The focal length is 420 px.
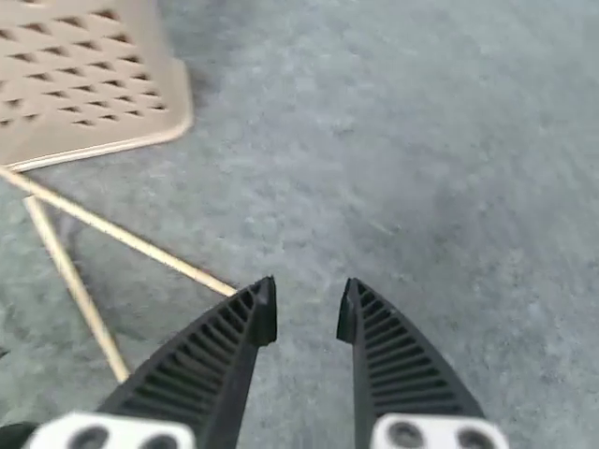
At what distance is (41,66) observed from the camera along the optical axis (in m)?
0.204

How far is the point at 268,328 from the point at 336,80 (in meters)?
0.231

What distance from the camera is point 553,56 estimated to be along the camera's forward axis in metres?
0.314

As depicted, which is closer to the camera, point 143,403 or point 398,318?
point 143,403

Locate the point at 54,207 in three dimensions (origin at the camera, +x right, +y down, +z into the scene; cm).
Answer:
(-16.7, -1.2, 27.9)

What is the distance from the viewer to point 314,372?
0.249m

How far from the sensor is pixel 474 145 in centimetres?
29.2

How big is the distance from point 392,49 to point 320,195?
12.9 centimetres

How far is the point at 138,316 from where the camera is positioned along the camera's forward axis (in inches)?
10.17

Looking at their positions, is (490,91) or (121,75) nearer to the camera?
(121,75)

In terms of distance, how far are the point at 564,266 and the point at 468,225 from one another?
2.50 inches

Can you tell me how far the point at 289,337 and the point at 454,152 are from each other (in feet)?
0.544

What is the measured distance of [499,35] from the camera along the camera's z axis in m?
0.319

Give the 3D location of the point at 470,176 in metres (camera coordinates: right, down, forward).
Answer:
(0.109, -0.033, 0.285)

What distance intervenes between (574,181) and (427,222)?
104 millimetres

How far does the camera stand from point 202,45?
31.9 cm

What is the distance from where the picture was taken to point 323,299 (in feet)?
0.857

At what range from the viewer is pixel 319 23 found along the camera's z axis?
0.323 metres

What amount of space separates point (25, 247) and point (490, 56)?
348 mm

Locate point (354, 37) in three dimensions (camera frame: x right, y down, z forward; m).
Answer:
(0.034, -0.141, 0.319)

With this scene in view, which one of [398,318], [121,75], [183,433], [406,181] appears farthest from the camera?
[406,181]

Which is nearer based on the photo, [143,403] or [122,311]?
[143,403]

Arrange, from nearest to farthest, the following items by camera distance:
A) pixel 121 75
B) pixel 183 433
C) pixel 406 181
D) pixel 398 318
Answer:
pixel 183 433 < pixel 398 318 < pixel 121 75 < pixel 406 181
